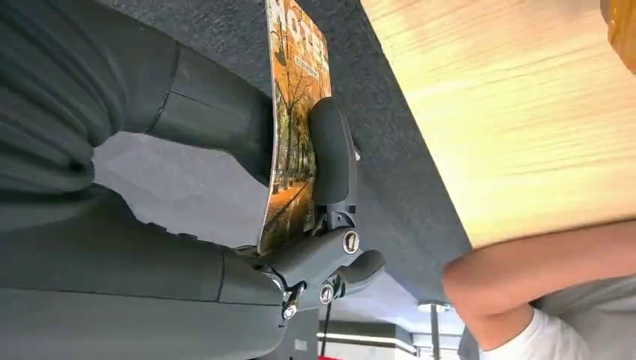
The spot at pixel (x=118, y=160) has a depth from the camera of 1.9m.
Between the spot at pixel (x=400, y=69) and the spot at pixel (x=404, y=285), the one more in the foreground is the spot at pixel (x=400, y=69).
The actual distance between the spot at pixel (x=404, y=285) and the spot at pixel (x=435, y=184) is close to 1.9m.
In camera coordinates, the spot at pixel (x=196, y=157) has a depth of 1.8m.
